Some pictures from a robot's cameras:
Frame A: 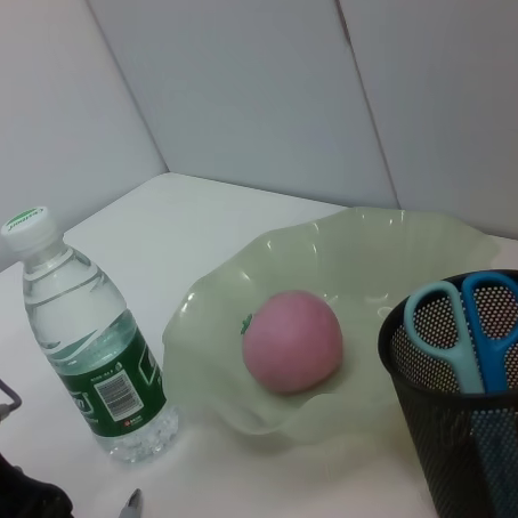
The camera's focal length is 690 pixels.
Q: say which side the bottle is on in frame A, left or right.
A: left
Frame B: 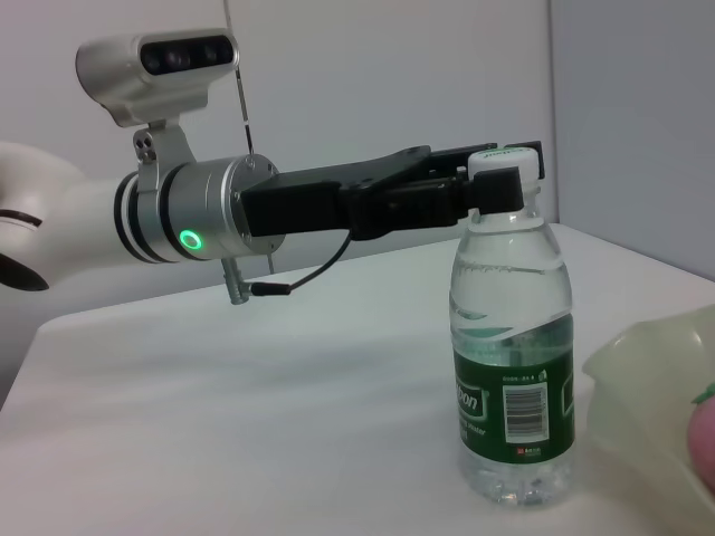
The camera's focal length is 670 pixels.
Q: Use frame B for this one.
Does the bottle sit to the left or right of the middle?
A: right
